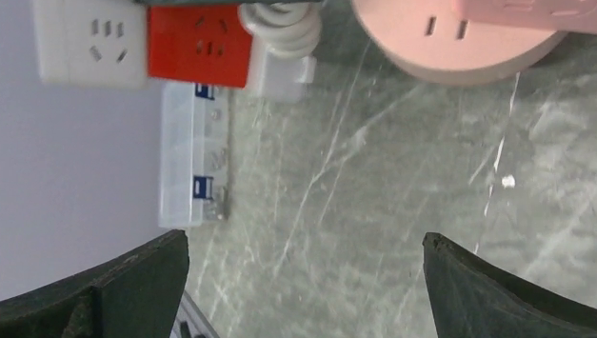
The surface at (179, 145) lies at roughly 20.5 inches from the camera.
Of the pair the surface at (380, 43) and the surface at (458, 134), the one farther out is the surface at (458, 134).
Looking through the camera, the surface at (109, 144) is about 24.1 inches away.
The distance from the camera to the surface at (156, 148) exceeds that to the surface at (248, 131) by 7.2 inches.
